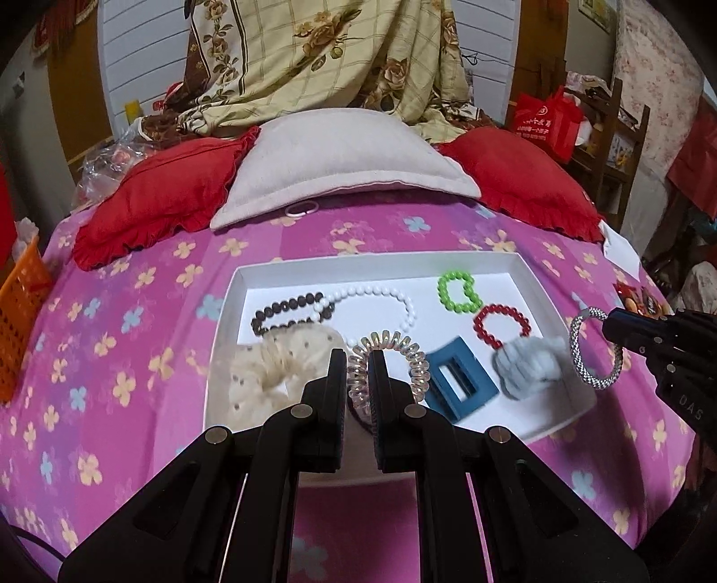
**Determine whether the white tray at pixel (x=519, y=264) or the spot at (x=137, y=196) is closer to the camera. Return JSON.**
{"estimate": "white tray at pixel (x=519, y=264)"}

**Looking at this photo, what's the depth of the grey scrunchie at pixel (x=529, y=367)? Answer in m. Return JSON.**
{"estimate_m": 0.191}

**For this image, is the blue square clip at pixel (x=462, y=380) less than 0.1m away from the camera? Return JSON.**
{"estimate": false}

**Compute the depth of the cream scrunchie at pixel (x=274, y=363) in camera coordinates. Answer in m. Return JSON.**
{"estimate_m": 0.202}

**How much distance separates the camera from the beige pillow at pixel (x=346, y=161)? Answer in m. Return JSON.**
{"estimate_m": 0.366}

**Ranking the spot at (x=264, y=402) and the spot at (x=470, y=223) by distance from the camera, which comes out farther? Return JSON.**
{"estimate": "spot at (x=470, y=223)"}

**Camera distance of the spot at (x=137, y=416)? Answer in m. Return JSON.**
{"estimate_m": 0.186}

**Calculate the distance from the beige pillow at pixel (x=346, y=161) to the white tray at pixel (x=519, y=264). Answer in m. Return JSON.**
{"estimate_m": 0.274}

